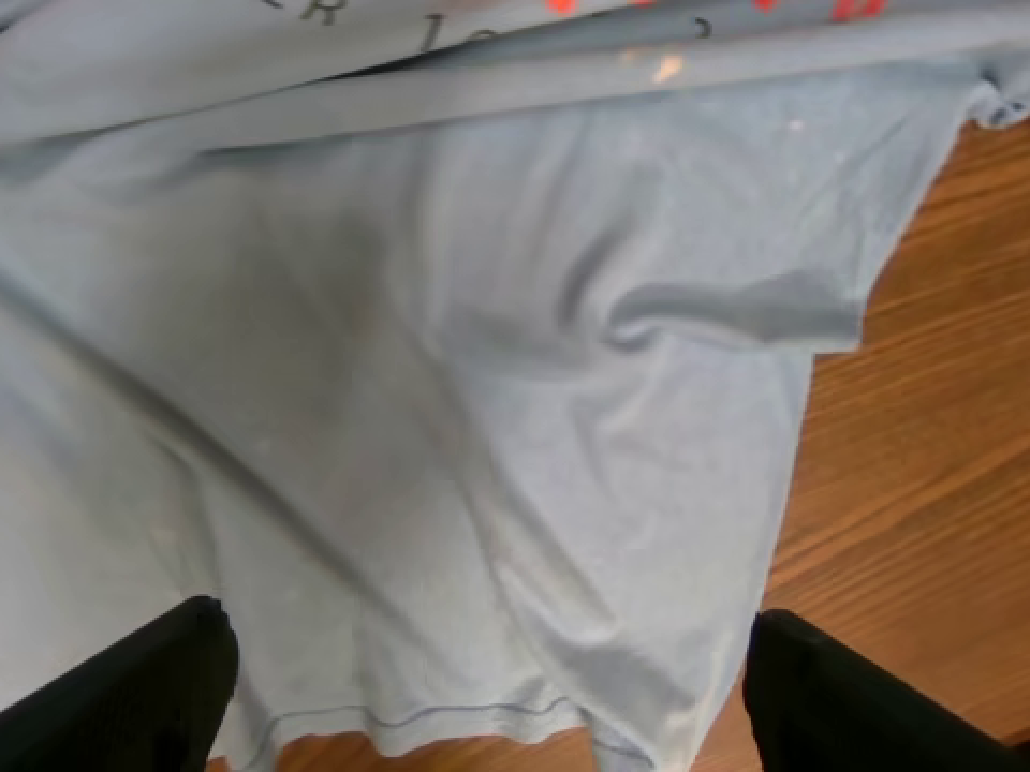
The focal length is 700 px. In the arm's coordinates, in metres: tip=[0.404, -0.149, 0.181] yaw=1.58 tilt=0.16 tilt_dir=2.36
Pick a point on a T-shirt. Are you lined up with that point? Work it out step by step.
T-shirt: pixel (329, 297)
Where the gripper would land: (434, 313)
Offset right in the image ≈ -0.039 m
Offset up in the image ≈ 0.007 m
Image right, in the arm's axes = (cos(yaw), sin(yaw)) = (cos(1.58), sin(1.58)) = (-0.009, 1.000)
Image up, in the arm's axes = (-sin(yaw), cos(yaw)) = (-1.000, -0.009)
Move = offset right · image right + offset up · image up = -0.039 · (-0.009, 1.000) + 0.007 · (-1.000, -0.009) = (-0.007, -0.039) m
Target = tip + move = (0.404, -0.149) + (-0.007, -0.039) = (0.397, -0.188) m
Length of the move = √((-0.007)² + (-0.039)²) = 0.040 m
Lined up (within 0.02 m)? 0.040 ≥ 0.02, so no
